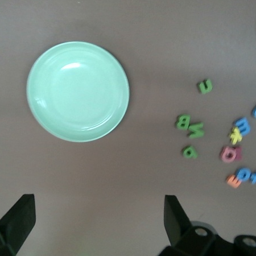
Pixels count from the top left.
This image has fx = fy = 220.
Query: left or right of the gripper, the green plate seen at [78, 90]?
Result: left
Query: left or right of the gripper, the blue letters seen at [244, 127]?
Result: right
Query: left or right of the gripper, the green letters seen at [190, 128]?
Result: right
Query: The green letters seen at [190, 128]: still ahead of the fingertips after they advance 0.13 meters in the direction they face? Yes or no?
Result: yes
